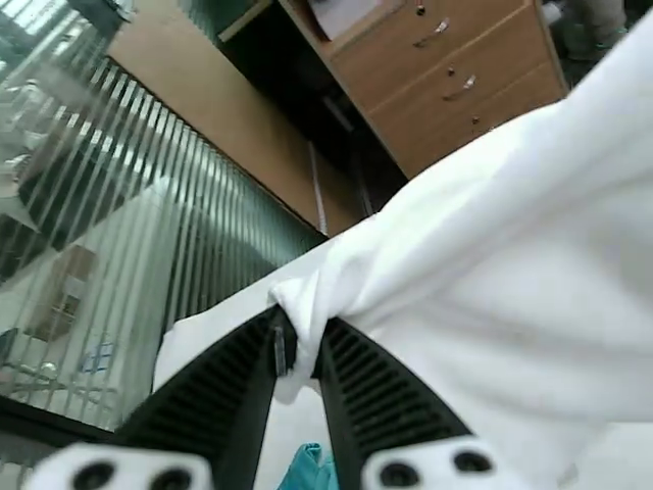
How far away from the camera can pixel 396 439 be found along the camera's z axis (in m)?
0.082

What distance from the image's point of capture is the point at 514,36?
1.219m

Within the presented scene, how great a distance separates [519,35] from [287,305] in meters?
1.334

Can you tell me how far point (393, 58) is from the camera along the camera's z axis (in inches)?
48.49

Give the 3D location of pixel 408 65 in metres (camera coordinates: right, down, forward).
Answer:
(0.218, -0.485, 1.249)

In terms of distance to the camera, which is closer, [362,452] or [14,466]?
[362,452]

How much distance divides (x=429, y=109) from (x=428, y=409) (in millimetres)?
1347

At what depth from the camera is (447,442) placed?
0.254 ft

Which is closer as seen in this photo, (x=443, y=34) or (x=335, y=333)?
(x=335, y=333)

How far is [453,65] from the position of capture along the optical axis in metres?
1.258

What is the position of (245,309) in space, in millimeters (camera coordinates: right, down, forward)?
(-125, 97, 695)

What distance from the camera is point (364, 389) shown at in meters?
0.096

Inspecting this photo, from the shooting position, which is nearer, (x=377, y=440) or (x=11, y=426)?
(x=377, y=440)

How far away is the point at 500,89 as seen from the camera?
131.6cm

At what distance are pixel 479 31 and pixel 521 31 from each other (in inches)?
4.56

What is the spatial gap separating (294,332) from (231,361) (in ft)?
0.087

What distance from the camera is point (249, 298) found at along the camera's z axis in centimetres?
70.5

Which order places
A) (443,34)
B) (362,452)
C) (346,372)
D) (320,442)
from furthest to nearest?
(443,34)
(320,442)
(346,372)
(362,452)

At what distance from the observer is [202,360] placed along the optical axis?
0.333ft

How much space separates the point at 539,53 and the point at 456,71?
22.5cm

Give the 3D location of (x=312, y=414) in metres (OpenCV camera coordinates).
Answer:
(-0.016, 0.183, 0.498)

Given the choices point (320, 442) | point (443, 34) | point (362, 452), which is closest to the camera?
point (362, 452)

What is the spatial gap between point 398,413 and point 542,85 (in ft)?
4.764
